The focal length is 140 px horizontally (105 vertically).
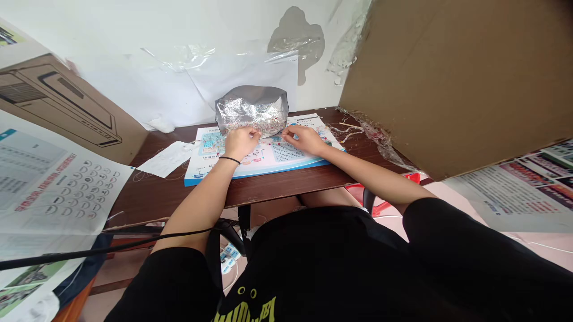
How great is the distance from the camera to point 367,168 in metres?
0.293

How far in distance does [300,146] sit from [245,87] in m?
0.246

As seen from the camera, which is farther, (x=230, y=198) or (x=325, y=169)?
(x=325, y=169)

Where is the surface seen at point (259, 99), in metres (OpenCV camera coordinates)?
(-0.075, -0.246, 0.425)

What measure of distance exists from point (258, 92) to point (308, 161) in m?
0.287

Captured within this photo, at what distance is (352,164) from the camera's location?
0.986 feet

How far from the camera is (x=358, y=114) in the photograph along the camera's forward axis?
47.0 cm

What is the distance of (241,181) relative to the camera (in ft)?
1.123

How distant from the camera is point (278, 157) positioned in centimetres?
38.7

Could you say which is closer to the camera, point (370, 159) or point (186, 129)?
point (370, 159)

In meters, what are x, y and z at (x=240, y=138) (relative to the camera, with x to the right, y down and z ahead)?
(-0.099, -0.068, 0.322)

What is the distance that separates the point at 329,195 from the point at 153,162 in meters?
0.540

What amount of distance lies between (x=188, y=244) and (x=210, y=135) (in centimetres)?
38.0

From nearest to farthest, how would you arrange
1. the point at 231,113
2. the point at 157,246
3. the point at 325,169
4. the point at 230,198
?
the point at 157,246 < the point at 230,198 < the point at 325,169 < the point at 231,113

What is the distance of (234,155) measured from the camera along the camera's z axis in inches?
12.37

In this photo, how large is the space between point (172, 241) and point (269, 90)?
477 millimetres

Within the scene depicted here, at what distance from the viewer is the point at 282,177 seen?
34.5 centimetres

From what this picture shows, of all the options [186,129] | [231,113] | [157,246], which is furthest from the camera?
[186,129]

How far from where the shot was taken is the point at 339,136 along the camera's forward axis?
1.412 feet

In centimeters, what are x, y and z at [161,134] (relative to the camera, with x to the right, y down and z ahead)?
(-42.3, -12.3, 49.0)

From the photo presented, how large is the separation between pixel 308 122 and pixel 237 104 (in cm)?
23.3

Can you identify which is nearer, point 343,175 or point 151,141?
point 343,175

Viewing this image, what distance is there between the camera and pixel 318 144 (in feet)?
1.059
